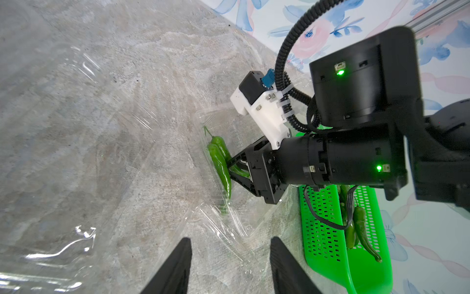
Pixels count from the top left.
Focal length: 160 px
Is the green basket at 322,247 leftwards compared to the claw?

no

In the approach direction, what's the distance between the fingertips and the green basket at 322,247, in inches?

5.5

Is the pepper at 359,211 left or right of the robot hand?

right

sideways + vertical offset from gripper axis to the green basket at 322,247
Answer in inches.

right: 6.9 / down: 8.4

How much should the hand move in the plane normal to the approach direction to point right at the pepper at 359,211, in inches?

right: 11.2 / down: 7.5

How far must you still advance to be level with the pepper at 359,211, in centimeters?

20.3

